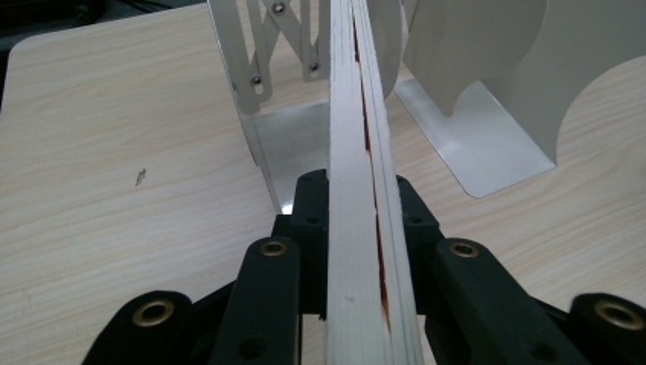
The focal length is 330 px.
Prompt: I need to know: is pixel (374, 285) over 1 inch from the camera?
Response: Yes.

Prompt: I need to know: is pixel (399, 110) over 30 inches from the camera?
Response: No.

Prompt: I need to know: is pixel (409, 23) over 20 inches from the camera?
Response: No.

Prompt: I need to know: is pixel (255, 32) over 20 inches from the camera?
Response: No.

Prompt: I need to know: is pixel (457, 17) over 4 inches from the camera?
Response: Yes.

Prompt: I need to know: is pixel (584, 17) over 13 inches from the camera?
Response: No.

